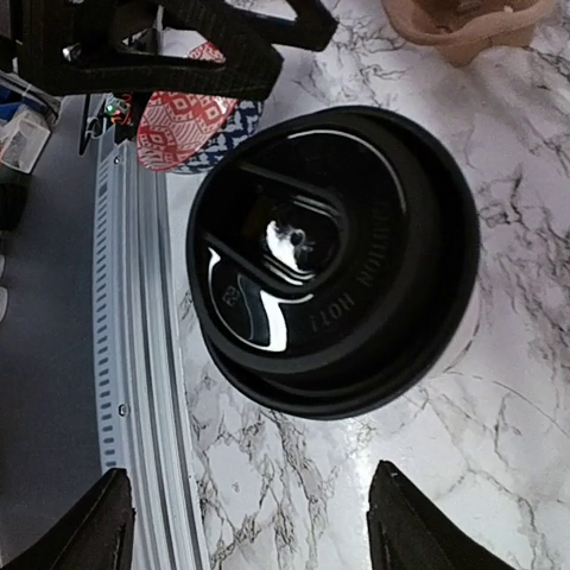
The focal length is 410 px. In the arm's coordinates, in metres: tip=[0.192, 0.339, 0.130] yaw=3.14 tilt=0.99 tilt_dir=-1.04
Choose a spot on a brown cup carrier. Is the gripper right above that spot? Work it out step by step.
Brown cup carrier: pixel (468, 36)
Where the gripper would land: (398, 449)
Gap right in the image ≈ 0.088 m
Gap up in the image ≈ 0.186 m
Image right, in the arm's axes = (cos(yaw), sin(yaw)) = (cos(3.14), sin(3.14)) = (-1.000, 0.002)
Image up, in the arm's axes = (-sin(yaw), cos(yaw)) = (-0.002, -1.000)
Move = gap right · image right + gap up · image up = 0.088 · (-1.000, 0.002) + 0.186 · (-0.002, -1.000) = (-0.088, -0.186) m
Target = tip + move = (0.192, 0.339) + (-0.088, -0.186) = (0.104, 0.153) m
Distance to move = √((-0.088)² + (-0.186)²) = 0.206 m
Lined up (within 0.02 m)? 0.206 ≥ 0.02, so no
